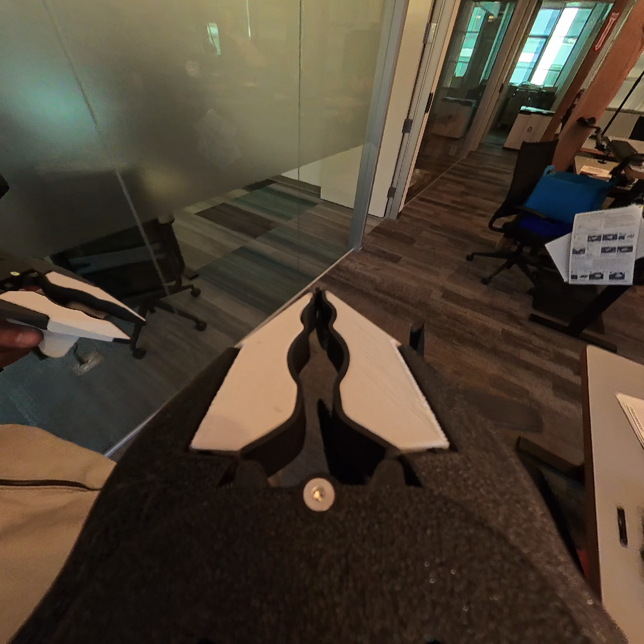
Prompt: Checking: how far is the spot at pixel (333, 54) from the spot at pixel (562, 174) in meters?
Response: 2.01 metres.

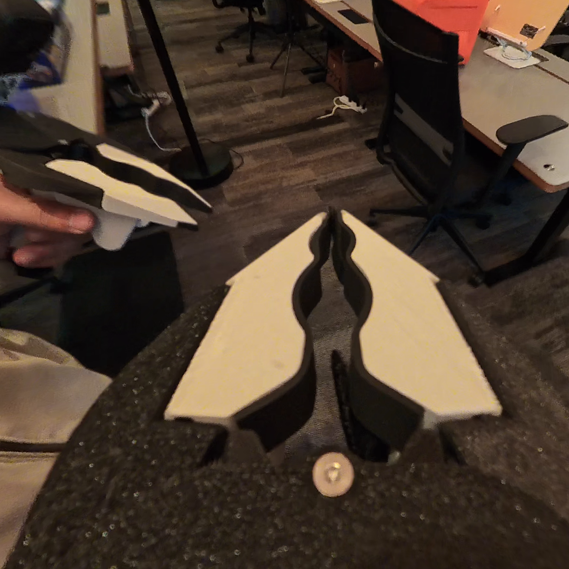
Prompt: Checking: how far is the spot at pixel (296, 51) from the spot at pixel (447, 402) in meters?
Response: 3.87 metres.

